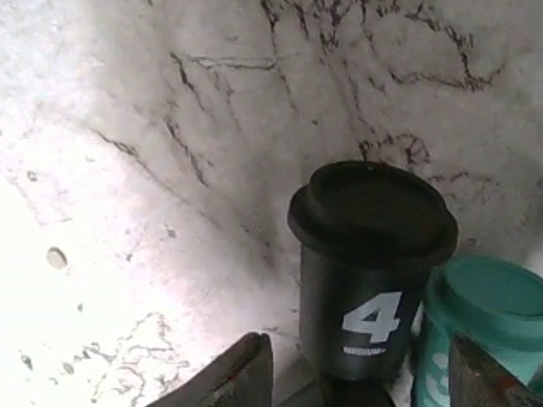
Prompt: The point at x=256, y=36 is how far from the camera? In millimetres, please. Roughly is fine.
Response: 148

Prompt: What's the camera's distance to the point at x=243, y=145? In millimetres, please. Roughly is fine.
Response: 155

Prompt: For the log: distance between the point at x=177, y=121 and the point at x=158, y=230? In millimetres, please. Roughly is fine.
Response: 26

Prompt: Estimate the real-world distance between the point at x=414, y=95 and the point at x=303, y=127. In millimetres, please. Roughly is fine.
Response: 27

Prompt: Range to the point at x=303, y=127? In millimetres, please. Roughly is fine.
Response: 155

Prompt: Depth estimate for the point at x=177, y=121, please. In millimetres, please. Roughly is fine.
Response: 152

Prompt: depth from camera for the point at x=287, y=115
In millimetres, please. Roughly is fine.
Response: 154

